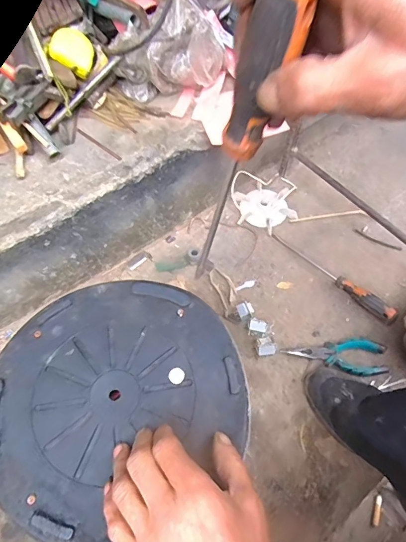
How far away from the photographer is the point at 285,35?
19.7 centimetres

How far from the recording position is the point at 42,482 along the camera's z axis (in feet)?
1.13

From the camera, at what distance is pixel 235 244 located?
74.4cm

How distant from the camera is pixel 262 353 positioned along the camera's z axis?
0.61 meters

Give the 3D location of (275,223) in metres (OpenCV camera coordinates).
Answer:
(0.142, -0.092, 0.764)

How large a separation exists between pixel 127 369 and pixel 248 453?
269 mm

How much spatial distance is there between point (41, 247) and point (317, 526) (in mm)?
547

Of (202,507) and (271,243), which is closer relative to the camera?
(202,507)

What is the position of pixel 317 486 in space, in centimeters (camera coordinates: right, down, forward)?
(16.0, 30.1, 55.1)

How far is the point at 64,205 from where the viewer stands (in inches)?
22.14

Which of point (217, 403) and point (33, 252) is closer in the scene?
point (217, 403)

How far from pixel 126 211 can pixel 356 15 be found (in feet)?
1.63

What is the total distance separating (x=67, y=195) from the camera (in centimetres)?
57.1

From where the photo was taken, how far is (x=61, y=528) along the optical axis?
12.84 inches

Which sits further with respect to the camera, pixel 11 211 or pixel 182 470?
pixel 11 211

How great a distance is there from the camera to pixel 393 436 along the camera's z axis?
40.4cm

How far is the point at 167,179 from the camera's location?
2.132 feet

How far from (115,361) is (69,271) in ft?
0.95

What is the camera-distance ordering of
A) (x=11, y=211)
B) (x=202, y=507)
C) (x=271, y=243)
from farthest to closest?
(x=271, y=243)
(x=11, y=211)
(x=202, y=507)

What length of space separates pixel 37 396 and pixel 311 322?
0.45m

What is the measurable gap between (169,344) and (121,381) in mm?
61

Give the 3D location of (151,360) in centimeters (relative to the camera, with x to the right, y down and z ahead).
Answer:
(-5.3, 9.2, 40.5)

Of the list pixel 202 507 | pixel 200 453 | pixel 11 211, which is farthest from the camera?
pixel 11 211
